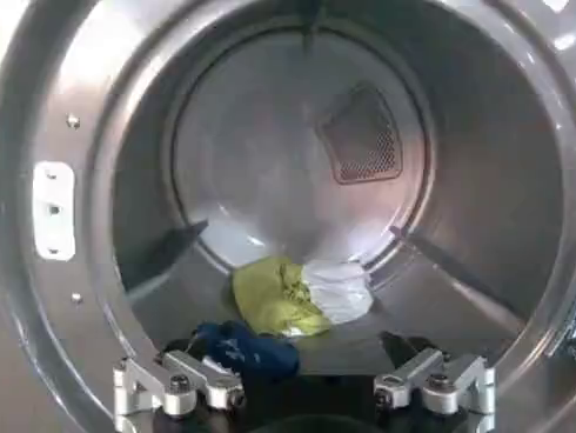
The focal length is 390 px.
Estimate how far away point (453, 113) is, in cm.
7.2
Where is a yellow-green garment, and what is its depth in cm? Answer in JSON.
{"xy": [279, 310], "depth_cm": 7.8}
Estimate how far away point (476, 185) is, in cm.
6.8
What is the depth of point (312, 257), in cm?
9.0
